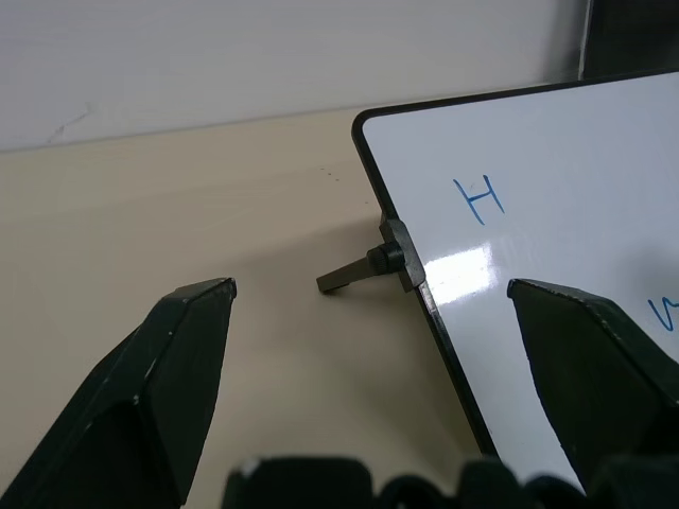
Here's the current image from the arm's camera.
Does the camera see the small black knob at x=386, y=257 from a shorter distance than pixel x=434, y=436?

Yes

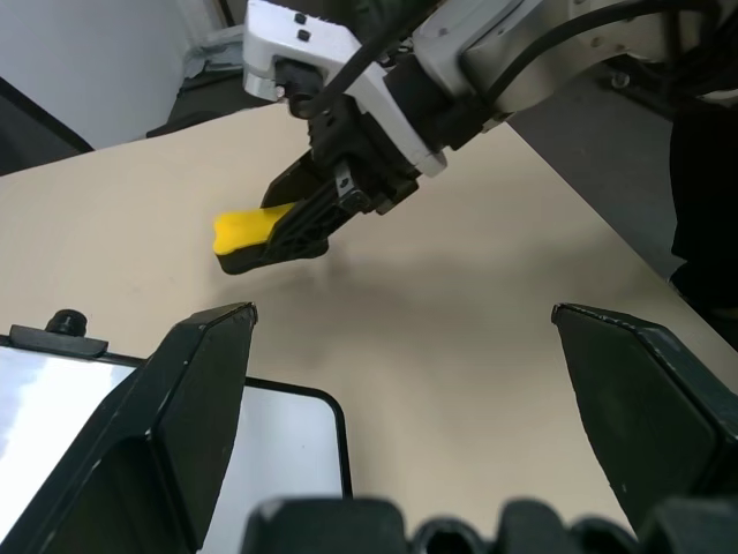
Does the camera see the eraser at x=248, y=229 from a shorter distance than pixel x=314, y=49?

No

